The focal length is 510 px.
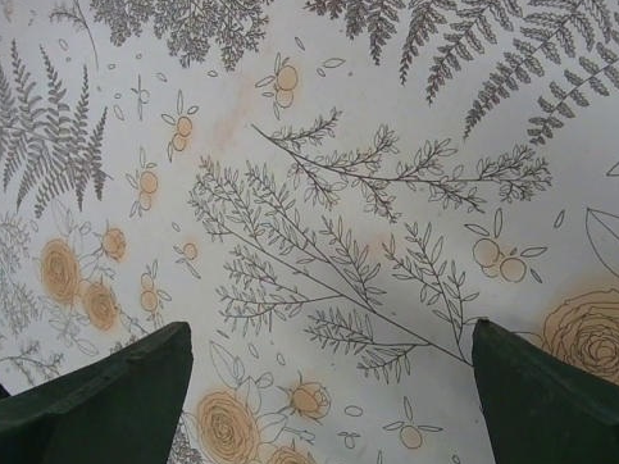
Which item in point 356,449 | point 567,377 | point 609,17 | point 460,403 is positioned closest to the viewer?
point 567,377

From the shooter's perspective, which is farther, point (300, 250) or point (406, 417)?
point (300, 250)

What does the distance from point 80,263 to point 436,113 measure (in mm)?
221

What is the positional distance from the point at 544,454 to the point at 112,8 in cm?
27.3

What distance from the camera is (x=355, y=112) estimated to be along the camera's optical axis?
19.2 cm

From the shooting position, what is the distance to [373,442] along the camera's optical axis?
19.6 centimetres

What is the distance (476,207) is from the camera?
0.17 m

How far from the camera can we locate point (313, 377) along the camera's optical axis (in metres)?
0.21

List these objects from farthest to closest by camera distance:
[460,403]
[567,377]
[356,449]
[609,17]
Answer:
[356,449] → [460,403] → [609,17] → [567,377]

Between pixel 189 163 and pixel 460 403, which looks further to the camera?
pixel 189 163

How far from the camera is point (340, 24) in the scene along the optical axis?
0.19 m

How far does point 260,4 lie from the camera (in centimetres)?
21.4

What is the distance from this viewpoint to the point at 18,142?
0.32 m

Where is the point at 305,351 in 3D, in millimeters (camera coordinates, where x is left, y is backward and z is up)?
(2, -211, -51)

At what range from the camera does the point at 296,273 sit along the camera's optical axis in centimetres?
21.2

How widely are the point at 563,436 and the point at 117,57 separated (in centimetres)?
26.2

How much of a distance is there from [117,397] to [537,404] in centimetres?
8.3

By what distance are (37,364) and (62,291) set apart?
0.06 metres

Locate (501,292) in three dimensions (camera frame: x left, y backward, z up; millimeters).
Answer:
(-65, -165, -20)

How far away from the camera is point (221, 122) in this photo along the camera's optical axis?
0.753 ft

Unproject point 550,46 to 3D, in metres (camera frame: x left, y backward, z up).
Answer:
(-0.074, -0.154, 0.057)

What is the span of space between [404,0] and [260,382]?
0.544 ft

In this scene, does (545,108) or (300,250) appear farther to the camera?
(300,250)
